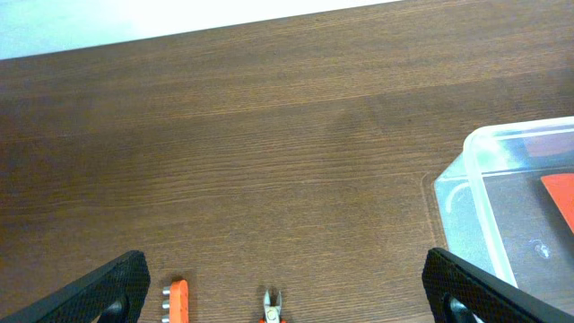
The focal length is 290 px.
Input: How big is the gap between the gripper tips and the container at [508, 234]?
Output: Distance is 28.7 cm.
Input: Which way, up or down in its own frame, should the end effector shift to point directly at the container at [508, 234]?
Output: Shift down.
